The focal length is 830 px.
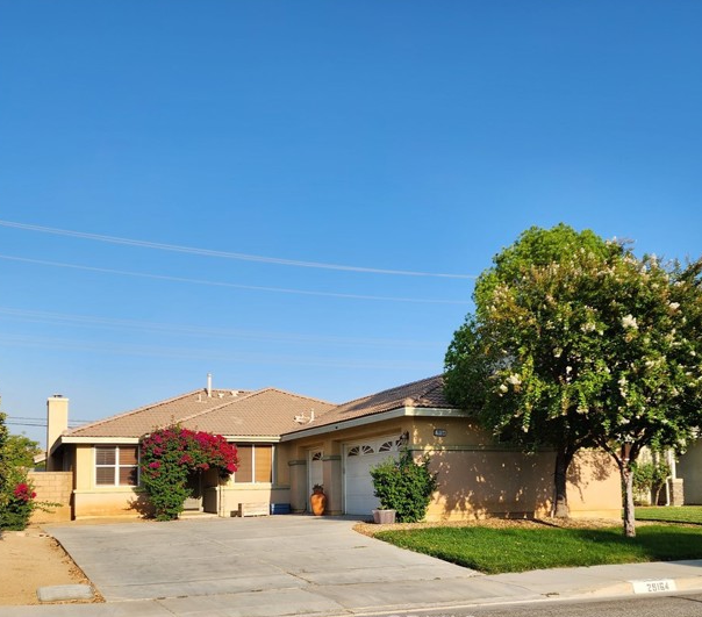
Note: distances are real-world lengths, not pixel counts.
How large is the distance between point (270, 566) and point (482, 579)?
432 centimetres

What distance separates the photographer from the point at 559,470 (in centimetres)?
2366

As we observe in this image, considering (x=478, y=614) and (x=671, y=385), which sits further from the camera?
(x=671, y=385)

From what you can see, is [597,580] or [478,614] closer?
[478,614]

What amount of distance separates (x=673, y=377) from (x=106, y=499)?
20745 mm

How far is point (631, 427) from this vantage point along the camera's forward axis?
2000 centimetres

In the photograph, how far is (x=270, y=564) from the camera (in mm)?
16638

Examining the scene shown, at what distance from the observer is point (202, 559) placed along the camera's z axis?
1738cm

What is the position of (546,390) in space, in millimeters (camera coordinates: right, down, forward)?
(4660, 1966, 19630)

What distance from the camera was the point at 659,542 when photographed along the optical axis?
18651 millimetres

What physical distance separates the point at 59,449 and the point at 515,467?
20.1 meters

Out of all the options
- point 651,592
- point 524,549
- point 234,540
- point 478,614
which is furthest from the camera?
point 234,540

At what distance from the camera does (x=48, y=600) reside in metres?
12.7

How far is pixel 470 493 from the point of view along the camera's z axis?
2420cm

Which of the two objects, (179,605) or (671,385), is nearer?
(179,605)

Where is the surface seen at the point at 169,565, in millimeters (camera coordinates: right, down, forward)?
(-3657, 5167, 16602)

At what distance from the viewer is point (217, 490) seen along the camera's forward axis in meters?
31.5

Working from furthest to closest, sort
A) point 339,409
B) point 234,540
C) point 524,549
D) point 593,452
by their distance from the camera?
point 339,409, point 593,452, point 234,540, point 524,549

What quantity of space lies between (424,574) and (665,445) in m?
8.06

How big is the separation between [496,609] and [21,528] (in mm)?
17305

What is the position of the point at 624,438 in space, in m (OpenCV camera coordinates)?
(6.69, 3.18, 20.14)

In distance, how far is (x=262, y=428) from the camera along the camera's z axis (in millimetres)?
33199

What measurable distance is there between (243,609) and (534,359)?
10.6m
